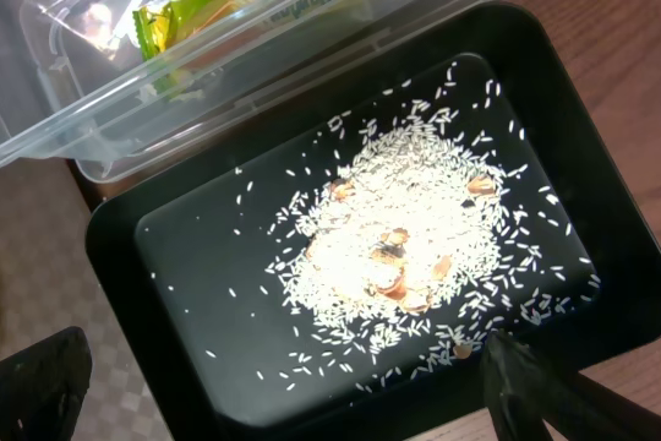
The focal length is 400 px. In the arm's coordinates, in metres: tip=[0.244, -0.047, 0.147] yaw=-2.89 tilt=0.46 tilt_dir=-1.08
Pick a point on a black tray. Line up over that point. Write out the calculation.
Black tray: pixel (495, 38)
Spot straight below the gripper: (310, 279)
Gap right in the picture ≈ 0.101 m
Gap up in the picture ≈ 0.137 m
Picture right, in the arm's axes = (cos(yaw), sin(yaw)) = (cos(-2.89), sin(-2.89)) = (-0.969, -0.249)
Picture up, in the arm's axes = (-sin(yaw), cos(yaw)) = (0.249, -0.969)
Move = gap right × picture right + gap up × picture up = 0.101 × (-0.969, -0.249) + 0.137 × (0.249, -0.969) = (-0.064, -0.158) m
Goal = tip + move = (0.244, -0.047) + (-0.064, -0.158) = (0.180, -0.205) m
Length of the move = √((-0.064)² + (-0.158)²) = 0.170 m
Lined up before moving (within 0.02 m)? 0.170 ≥ 0.02, so no
